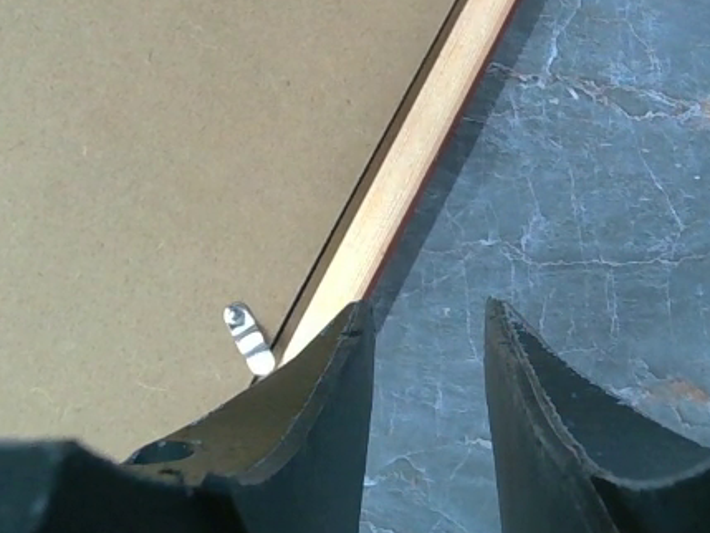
- Give me the range from the camera to the point at (101, 320). Round it.
- 25 cm
- Report the depth value at the point at (313, 401). Round it.
- 9 cm
- How far into the scene is the point at (389, 348), counting from the camera? Round it.
- 25 cm
- What distance is the point at (361, 345) from the camera at? Round it.
- 12 cm
- The point at (224, 500) closer than 2.3 cm to the lens?
- no
- Between the point at (364, 60) and the point at (313, 401), how far is it? Round it.
- 18 cm
